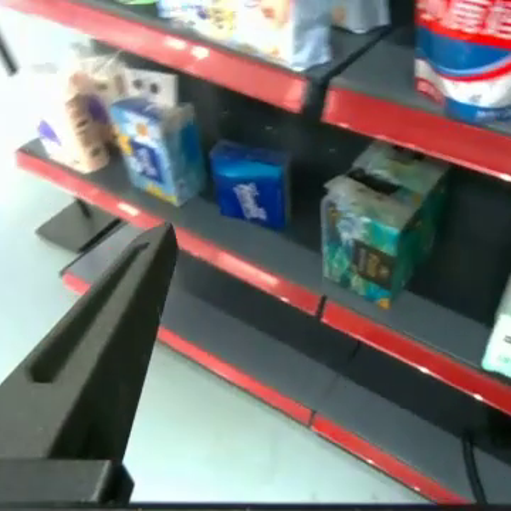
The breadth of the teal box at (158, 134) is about 15.4 centimeters.
